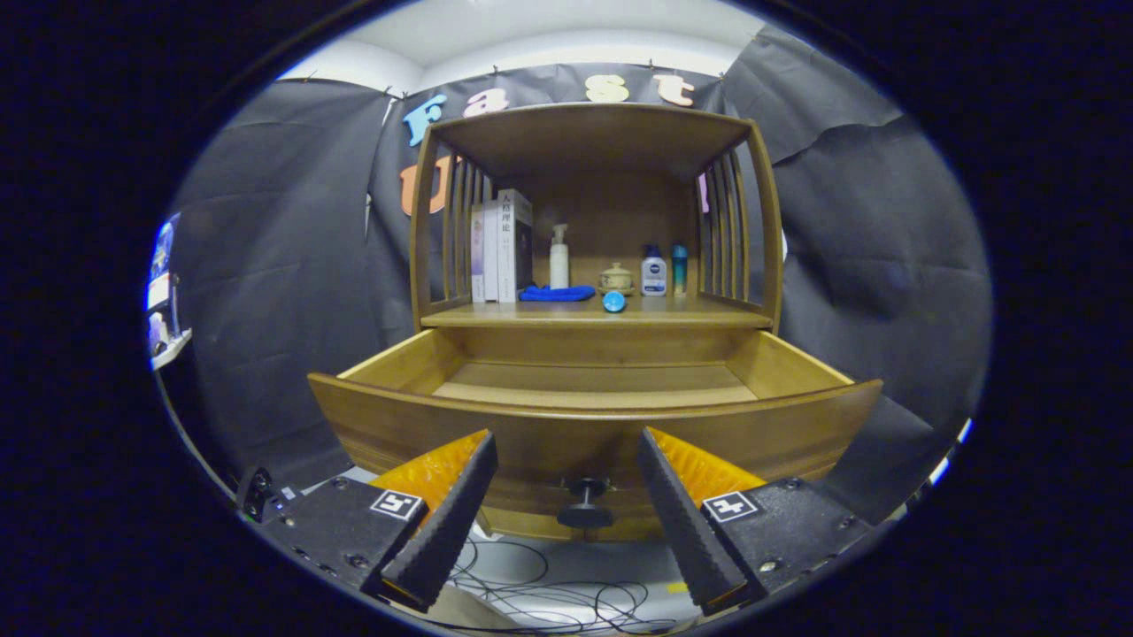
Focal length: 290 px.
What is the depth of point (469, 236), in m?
0.548
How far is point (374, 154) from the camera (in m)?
0.831
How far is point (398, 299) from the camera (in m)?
1.043
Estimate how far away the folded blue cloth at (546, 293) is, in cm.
60.3
